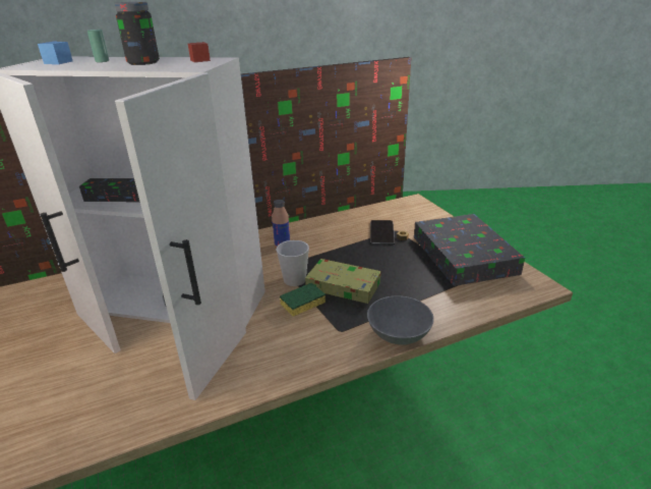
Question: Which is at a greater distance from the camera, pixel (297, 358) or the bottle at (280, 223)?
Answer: The bottle at (280, 223).

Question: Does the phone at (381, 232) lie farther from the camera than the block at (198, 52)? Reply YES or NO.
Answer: YES.

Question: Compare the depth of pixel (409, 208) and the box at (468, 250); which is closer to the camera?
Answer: The box at (468, 250).

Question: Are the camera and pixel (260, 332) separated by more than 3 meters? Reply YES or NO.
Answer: NO.

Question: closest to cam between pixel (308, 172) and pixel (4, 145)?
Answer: Pixel (4, 145).

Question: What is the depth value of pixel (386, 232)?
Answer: 1.45 meters.

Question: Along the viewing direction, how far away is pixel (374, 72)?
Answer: 1.56 meters.

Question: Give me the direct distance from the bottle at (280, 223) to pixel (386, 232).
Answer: 0.34 meters.

